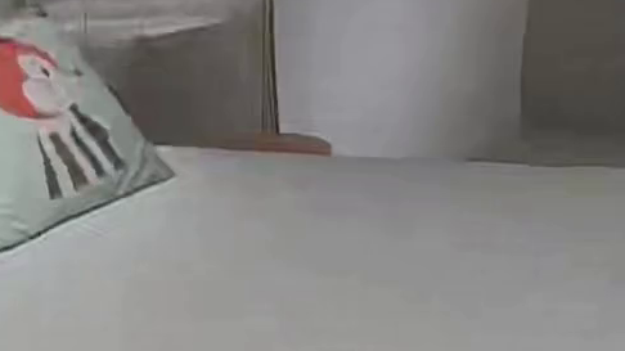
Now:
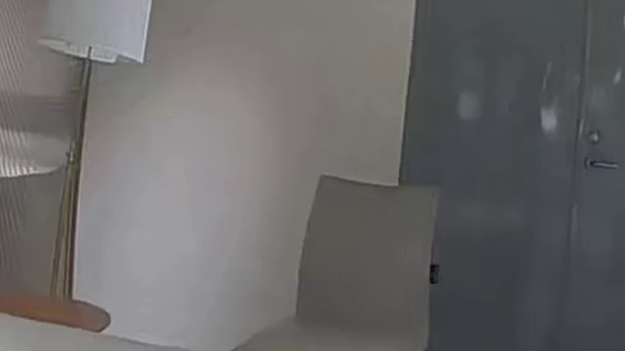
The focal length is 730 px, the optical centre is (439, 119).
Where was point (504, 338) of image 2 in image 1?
out of view
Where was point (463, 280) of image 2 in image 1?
out of view
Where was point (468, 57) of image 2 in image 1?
out of view
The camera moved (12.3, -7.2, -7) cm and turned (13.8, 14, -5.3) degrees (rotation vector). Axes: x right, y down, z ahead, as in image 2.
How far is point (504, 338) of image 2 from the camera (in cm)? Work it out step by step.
Same point in image 1: out of view, so can't triangulate
Depth by eye ≈ 293.3 cm
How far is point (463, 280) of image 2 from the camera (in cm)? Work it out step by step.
Same point in image 1: out of view, so can't triangulate
Depth by eye ≈ 293.6 cm
